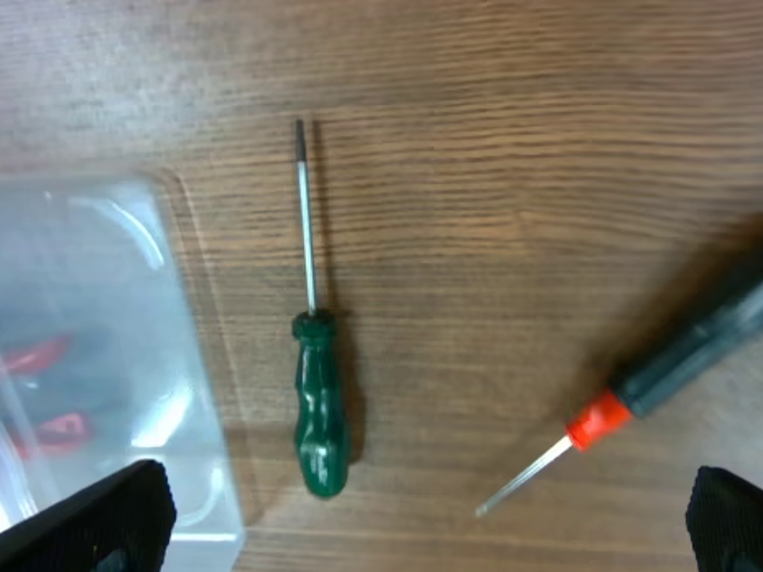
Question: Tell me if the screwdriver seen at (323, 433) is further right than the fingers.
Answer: no

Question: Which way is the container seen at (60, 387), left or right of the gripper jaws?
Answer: left

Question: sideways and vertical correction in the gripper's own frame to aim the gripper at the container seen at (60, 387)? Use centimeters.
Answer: left: 15.6 / down: 5.7

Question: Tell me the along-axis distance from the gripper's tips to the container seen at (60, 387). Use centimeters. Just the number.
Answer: 11.3

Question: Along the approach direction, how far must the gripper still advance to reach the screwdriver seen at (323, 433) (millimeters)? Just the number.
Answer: 81

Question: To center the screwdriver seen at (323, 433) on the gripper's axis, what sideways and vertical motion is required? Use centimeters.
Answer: left: 3.9 / down: 5.4

